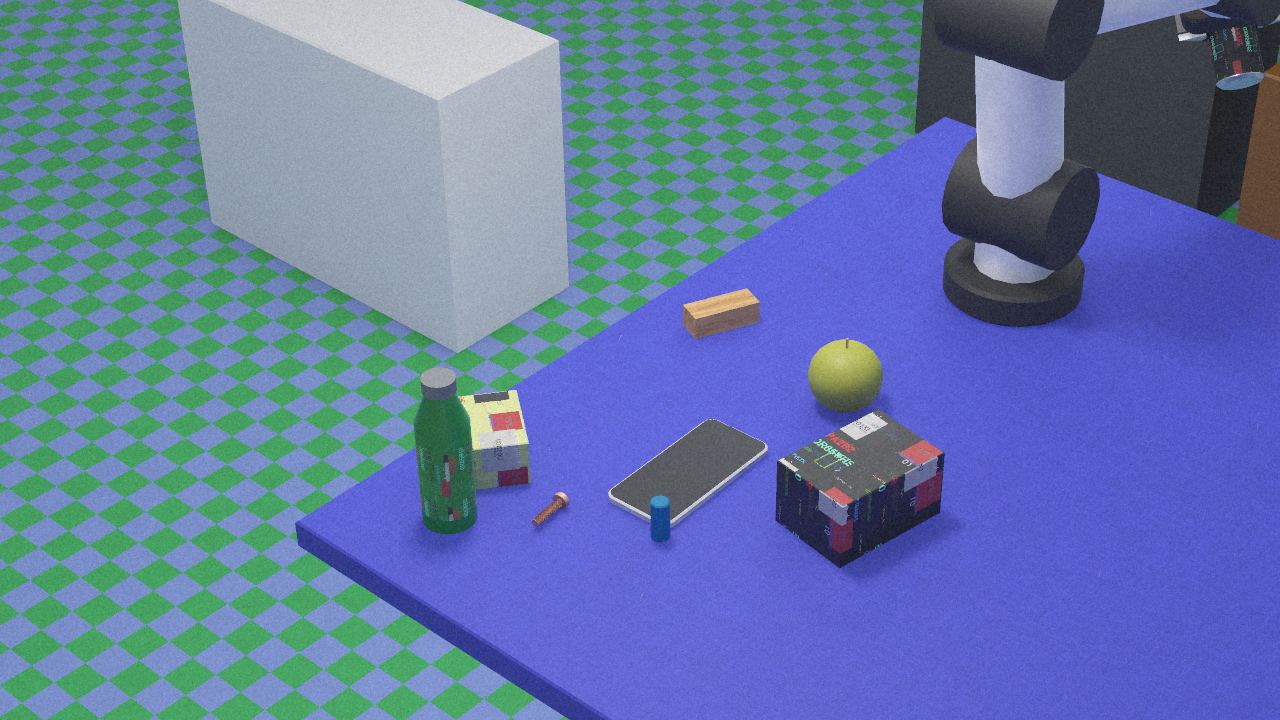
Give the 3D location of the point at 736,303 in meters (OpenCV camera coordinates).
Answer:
(0.096, -0.056, 2.075)

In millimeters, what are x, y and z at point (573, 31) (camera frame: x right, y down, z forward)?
(-144, -711, 4508)

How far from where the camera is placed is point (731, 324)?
6.812ft

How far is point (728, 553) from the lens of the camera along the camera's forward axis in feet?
5.89

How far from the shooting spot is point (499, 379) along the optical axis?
3435mm

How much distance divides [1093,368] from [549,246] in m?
1.68

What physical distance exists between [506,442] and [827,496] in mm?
299

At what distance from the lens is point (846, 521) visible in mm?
1751

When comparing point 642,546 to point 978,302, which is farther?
point 978,302

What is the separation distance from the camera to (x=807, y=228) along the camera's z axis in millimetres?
2239

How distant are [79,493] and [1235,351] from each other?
1.87m

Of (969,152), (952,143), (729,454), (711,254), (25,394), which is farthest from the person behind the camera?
(711,254)

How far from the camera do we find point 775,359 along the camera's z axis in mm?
2036

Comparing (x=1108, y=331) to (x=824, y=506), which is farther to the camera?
(x=1108, y=331)

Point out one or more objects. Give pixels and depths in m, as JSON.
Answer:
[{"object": "block", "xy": [721, 313], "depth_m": 2.063}, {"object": "box", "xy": [498, 439], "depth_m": 1.859}]

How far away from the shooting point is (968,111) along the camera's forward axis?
3988mm

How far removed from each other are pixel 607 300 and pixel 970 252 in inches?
61.04

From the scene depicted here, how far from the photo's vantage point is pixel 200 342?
353.8 cm
